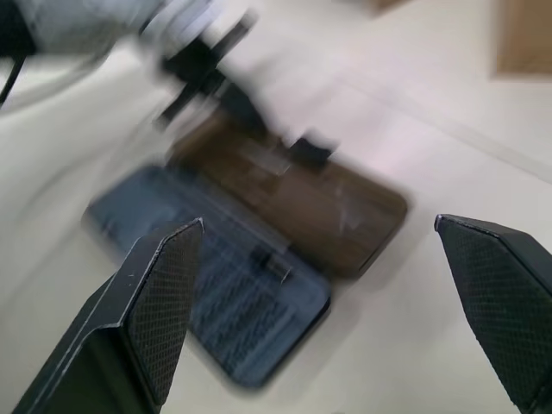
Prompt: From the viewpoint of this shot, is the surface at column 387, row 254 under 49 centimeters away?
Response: Yes

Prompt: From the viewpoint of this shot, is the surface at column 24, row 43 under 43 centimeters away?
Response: Yes

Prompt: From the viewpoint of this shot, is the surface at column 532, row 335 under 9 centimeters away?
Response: Yes

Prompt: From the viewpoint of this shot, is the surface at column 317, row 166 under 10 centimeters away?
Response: No

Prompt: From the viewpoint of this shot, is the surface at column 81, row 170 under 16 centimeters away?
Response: No

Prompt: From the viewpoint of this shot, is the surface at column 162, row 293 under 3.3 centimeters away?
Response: No

